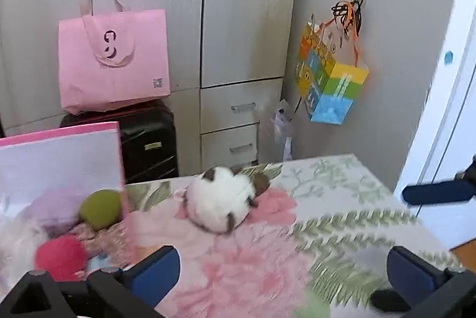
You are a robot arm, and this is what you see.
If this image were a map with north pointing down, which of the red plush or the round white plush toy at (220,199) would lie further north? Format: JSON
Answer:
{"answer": "the red plush"}
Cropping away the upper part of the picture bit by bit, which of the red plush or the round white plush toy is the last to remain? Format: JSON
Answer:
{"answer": "the red plush"}
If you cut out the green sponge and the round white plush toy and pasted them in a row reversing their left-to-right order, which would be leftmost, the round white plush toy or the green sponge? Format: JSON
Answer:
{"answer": "the round white plush toy"}
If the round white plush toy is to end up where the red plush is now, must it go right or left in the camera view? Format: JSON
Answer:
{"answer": "left"}
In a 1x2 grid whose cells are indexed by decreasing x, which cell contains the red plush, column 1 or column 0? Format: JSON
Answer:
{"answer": "column 1"}
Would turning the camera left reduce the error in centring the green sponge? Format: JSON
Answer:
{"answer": "yes"}
